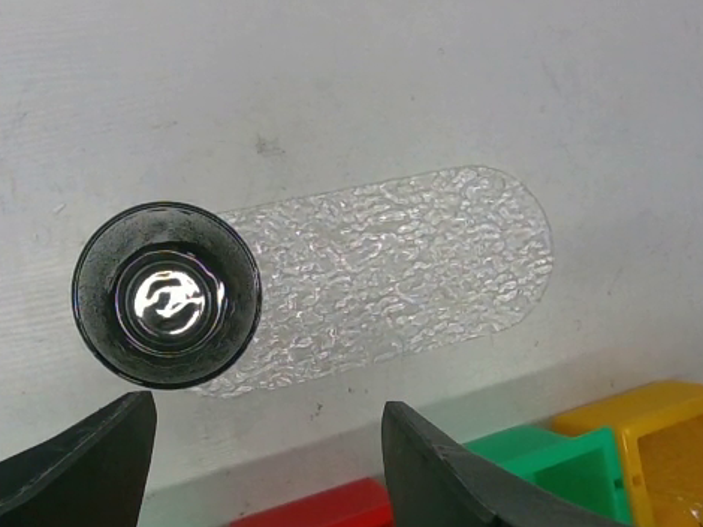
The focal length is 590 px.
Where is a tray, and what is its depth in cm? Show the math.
Pixel: (409, 268)
Edges: (350, 189), (383, 359)
Apparent size = √((383 − 350)² + (359 − 189)²) = 173 px
True size ≈ 11.6 cm
Distance from the camera = focal length × true size / apparent size = 590 × 11.6 / 173 = 39.6 cm
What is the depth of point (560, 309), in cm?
42.5
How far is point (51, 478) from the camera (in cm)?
9.0
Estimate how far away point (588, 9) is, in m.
0.42
